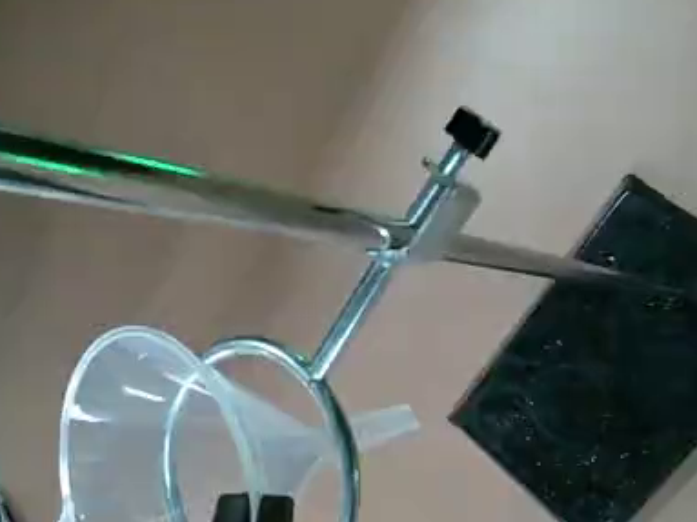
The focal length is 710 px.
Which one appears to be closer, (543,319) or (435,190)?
(435,190)

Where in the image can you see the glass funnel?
[121,457]

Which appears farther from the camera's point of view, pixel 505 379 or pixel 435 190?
pixel 505 379

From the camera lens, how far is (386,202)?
1.896ft

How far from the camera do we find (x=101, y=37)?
0.827 m

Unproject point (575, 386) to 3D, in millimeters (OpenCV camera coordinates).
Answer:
(147, 82, 466)

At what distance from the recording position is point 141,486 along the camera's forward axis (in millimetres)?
226

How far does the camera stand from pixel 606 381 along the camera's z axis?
0.456 m

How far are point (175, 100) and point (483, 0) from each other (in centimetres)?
34.2

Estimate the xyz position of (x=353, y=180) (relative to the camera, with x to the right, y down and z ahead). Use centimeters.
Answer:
(0.4, -6.6, 59.7)

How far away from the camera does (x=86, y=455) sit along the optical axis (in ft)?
0.714

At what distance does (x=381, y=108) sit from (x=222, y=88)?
0.191 meters

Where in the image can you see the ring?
[344, 450]

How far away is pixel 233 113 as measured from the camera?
0.686 meters

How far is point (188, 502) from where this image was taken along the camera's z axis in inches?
9.02

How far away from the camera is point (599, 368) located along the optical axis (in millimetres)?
459

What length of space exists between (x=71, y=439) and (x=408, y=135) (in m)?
0.411

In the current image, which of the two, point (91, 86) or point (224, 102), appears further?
point (91, 86)

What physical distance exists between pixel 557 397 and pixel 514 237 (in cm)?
11.6
